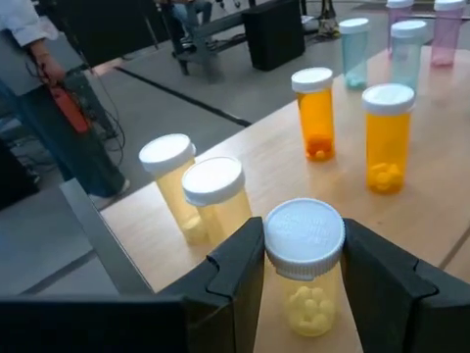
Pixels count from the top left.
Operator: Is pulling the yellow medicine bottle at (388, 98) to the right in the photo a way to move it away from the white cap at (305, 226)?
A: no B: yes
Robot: B
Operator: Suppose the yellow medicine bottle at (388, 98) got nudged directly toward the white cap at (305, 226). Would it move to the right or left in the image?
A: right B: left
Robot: B
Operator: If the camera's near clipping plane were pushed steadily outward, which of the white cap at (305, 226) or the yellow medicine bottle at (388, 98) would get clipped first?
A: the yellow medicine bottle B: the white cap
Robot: B
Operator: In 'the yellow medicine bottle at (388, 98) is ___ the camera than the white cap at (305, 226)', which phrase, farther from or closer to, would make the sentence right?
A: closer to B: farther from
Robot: B
